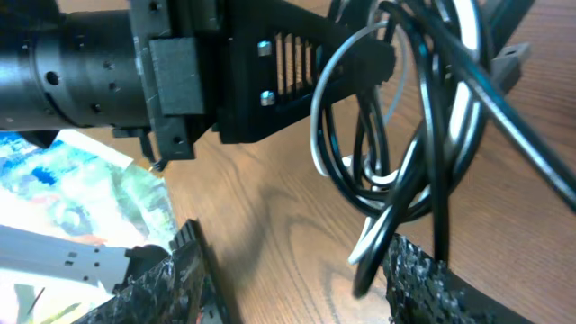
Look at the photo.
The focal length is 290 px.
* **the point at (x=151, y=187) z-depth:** 99 cm
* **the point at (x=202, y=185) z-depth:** 73 cm
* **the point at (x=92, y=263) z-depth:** 36 cm
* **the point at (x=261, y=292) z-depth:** 44 cm
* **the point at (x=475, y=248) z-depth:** 28 cm
